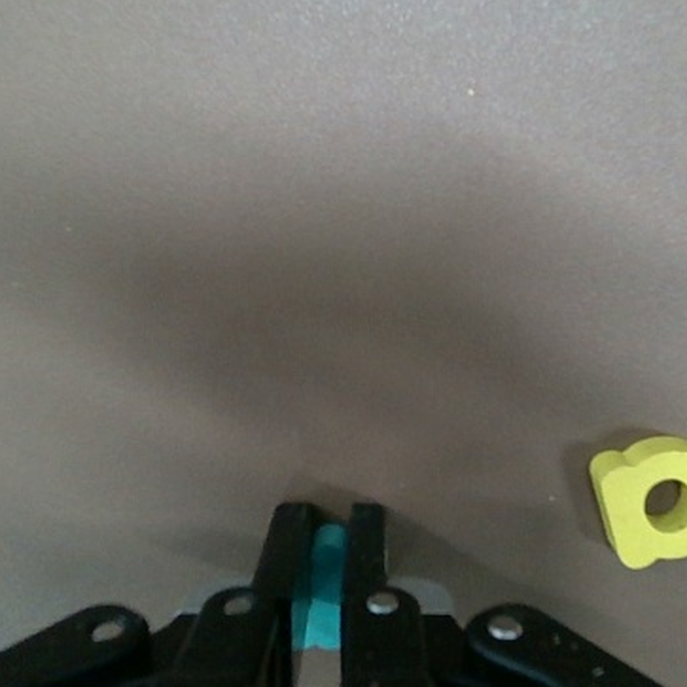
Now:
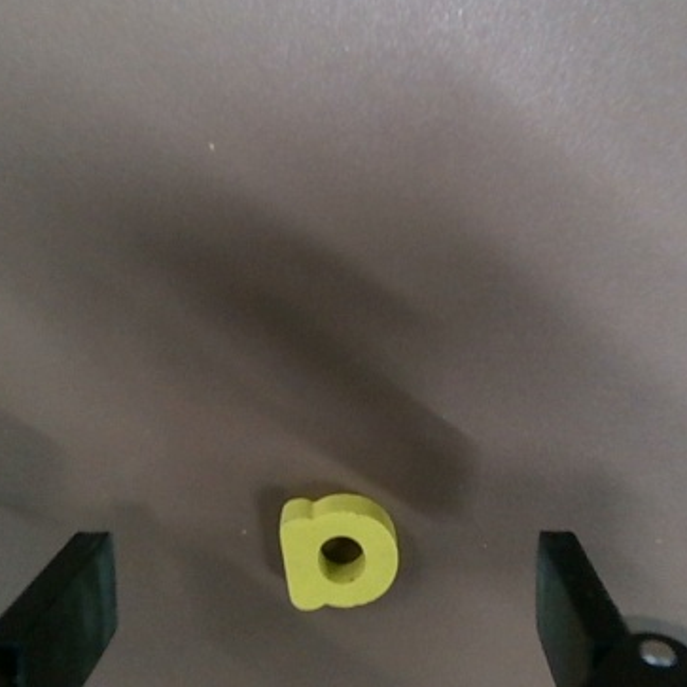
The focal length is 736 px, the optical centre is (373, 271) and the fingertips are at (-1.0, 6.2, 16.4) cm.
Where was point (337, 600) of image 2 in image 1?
[671, 552]
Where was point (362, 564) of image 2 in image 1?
out of view
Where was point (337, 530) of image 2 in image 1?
[661, 474]
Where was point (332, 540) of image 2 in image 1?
[657, 485]
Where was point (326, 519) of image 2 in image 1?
[648, 463]
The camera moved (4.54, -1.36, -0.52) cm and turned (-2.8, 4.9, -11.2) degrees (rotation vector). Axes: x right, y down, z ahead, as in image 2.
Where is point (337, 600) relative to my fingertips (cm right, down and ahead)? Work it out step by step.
Match in image 1: (671, 552)
Lens distortion: small
With the camera's turn undone = (671, 552) rotated by (2.8, -4.9, 11.2) degrees = (542, 549)
Parallax in x = 542 − 337 = 205 px
Pixels from centre = 542 − 373 = 169 px
Depth = (focal length × move right − pixels from centre × move ahead) / parallax = (736 × 4.54 − 169 × (-0.52)) / 205 = (3341.44 − (-87.88)) / 205 = 3429.32 / 205 = 16.7 cm
Right of the camera = (x − centre x) × depth / focal length = (337 − 373) × 16.7 / 736 = -0.8 cm
Down from the camera = (y − centre y) × depth / focal length = (600 − 271) × 16.7 / 736 = 7.5 cm
From the fingertips = (right, down, depth) − fingertips = (-0.8, 7.5, 16.7) − (-1.0, 6.2, 16.4) = (0.2, 1.3, 0.3) cm
Between the fingers? maybe
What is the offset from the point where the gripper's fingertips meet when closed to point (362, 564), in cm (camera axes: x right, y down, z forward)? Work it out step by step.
Match in image 1: out of view, so can't triangulate
Depth ≈ 16.5 cm
Right of the camera = (x − centre x) × depth / focal length = (362 − 373) × 16.5 / 736 = -0.2 cm
Down from the camera = (y − centre y) × depth / focal length = (564 − 271) × 16.5 / 736 = 6.6 cm
From the fingertips = (right, down, depth) − fingertips = (-0.2, 6.6, 16.5) − (-1.0, 6.2, 16.4) = (0.8, 0.4, 0.1) cm
Between the fingers? yes
